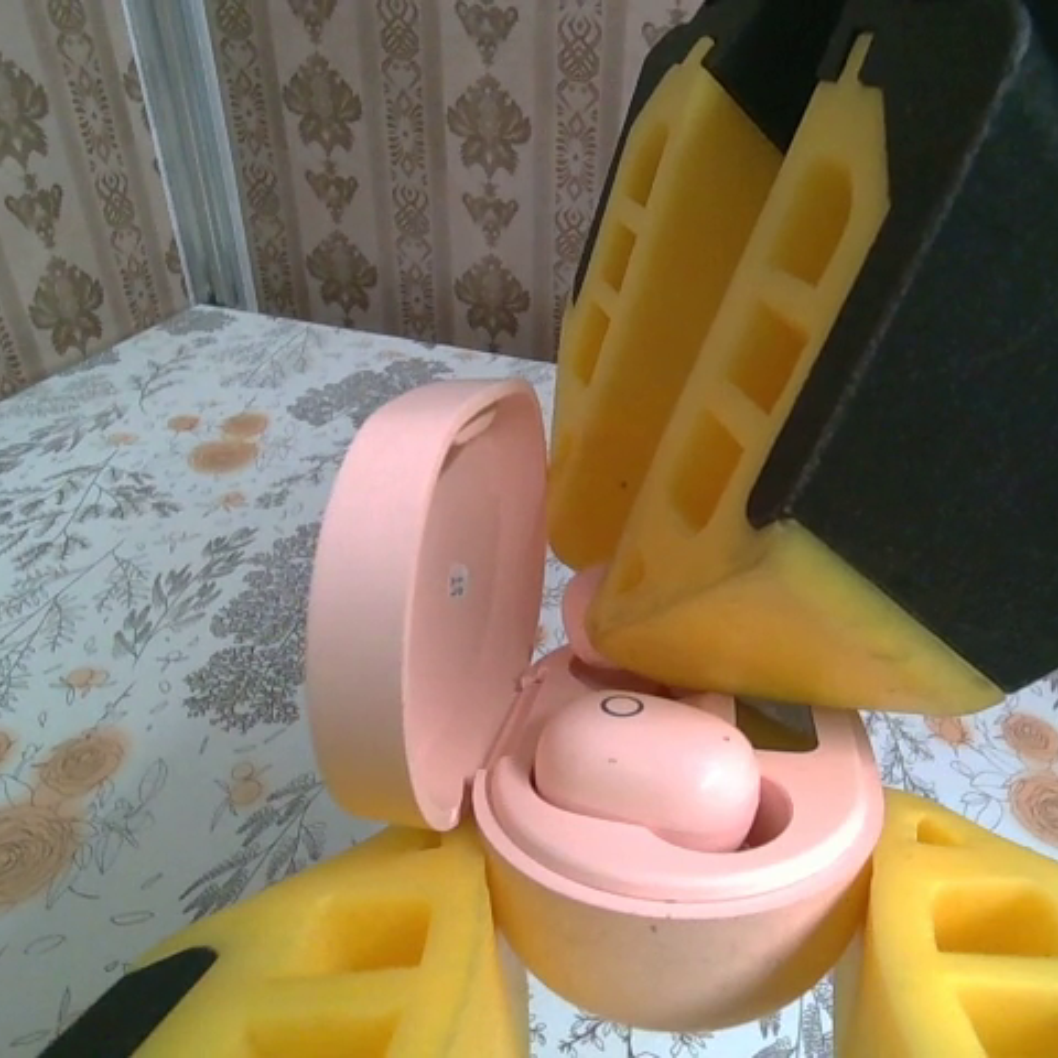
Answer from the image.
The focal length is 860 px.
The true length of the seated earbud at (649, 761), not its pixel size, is 0.8 inches.
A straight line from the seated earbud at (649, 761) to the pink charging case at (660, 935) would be 0.6 inches long.
